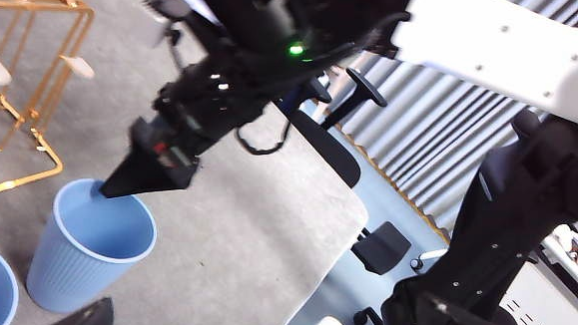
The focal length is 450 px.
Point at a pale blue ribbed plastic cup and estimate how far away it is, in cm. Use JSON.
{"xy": [95, 235], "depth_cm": 41.4}
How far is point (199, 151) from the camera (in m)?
0.367
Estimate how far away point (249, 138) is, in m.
0.851
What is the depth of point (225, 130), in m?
0.348
